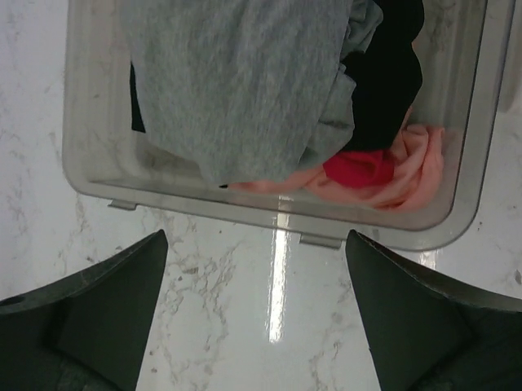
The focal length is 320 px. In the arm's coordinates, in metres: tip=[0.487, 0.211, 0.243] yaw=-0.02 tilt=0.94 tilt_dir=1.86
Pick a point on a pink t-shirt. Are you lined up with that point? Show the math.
Pink t-shirt: pixel (408, 174)
Where the gripper would land if lowered straight down: (317, 221)
Offset right in the image ≈ 0.074 m
Offset up in the image ≈ 0.040 m
Image right, in the arm's axes = (cos(yaw), sin(yaw)) = (cos(-0.02), sin(-0.02)) = (1.000, -0.020)
Image up, in the arm's axes = (-sin(yaw), cos(yaw)) = (0.020, 1.000)
Move = offset right × image right + offset up × image up = 0.074 × (1.000, -0.020) + 0.040 × (0.020, 1.000) = (0.075, 0.039) m
New position = tip + move = (0.487, 0.211) + (0.075, 0.039) = (0.562, 0.250) m
Length of the move = √(0.075² + 0.039²) = 0.085 m
Lined up (within 0.02 m)? 0.085 ≥ 0.02, so no
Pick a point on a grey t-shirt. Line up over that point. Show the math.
Grey t-shirt: pixel (236, 89)
Where the gripper would land if lowered straight down: (317, 221)
Offset right in the image ≈ -0.033 m
Offset up in the image ≈ 0.092 m
Image right, in the arm's axes = (cos(yaw), sin(yaw)) = (cos(-0.02), sin(-0.02)) = (1.000, -0.020)
Image up, in the arm's axes = (-sin(yaw), cos(yaw)) = (0.020, 1.000)
Move = offset right × image right + offset up × image up = -0.033 × (1.000, -0.020) + 0.092 × (0.020, 1.000) = (-0.031, 0.093) m
New position = tip + move = (0.487, 0.211) + (-0.031, 0.093) = (0.456, 0.304) m
Length of the move = √((-0.031)² + 0.093²) = 0.098 m
Lined up to begin with (within 0.02 m)? 0.098 ≥ 0.02, so no
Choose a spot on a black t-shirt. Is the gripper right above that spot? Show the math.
Black t-shirt: pixel (387, 73)
Where the gripper would land if lowered straight down: (317, 221)
Offset right in the image ≈ 0.059 m
Offset up in the image ≈ 0.120 m
Image right, in the arm's axes = (cos(yaw), sin(yaw)) = (cos(-0.02), sin(-0.02)) = (1.000, -0.020)
Image up, in the arm's axes = (-sin(yaw), cos(yaw)) = (0.020, 1.000)
Move = offset right × image right + offset up × image up = 0.059 × (1.000, -0.020) + 0.120 × (0.020, 1.000) = (0.061, 0.119) m
New position = tip + move = (0.487, 0.211) + (0.061, 0.119) = (0.548, 0.330) m
Length of the move = √(0.061² + 0.119²) = 0.134 m
Lined up (within 0.02 m)? 0.134 ≥ 0.02, so no
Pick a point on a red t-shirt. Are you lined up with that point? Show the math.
Red t-shirt: pixel (360, 167)
Where the gripper would land if lowered straight down: (317, 221)
Offset right in the image ≈ 0.036 m
Offset up in the image ≈ 0.047 m
Image right, in the arm's axes = (cos(yaw), sin(yaw)) = (cos(-0.02), sin(-0.02)) = (1.000, -0.020)
Image up, in the arm's axes = (-sin(yaw), cos(yaw)) = (0.020, 1.000)
Move = offset right × image right + offset up × image up = 0.036 × (1.000, -0.020) + 0.047 × (0.020, 1.000) = (0.037, 0.046) m
New position = tip + move = (0.487, 0.211) + (0.037, 0.046) = (0.524, 0.257) m
Length of the move = √(0.037² + 0.046²) = 0.059 m
Lined up (within 0.02 m)? 0.059 ≥ 0.02, so no
